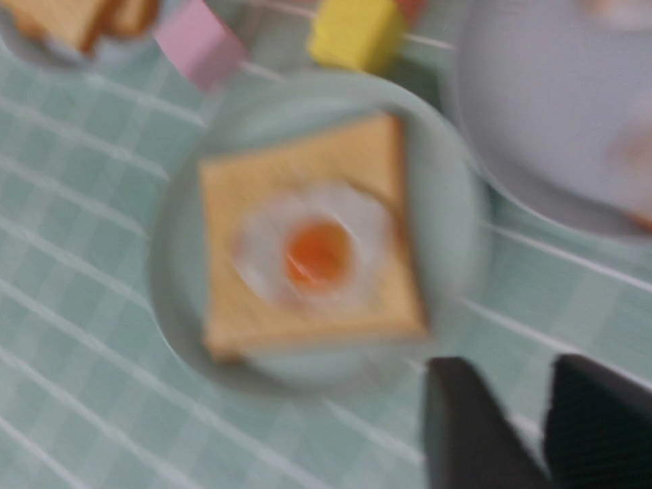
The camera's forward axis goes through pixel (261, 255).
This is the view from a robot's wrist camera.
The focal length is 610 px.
[request] Using a camera-centered coordinate system with x forward, y left, z up, where is the toast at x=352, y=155, in cm?
[reply] [31.1, -4.6, 5.1]
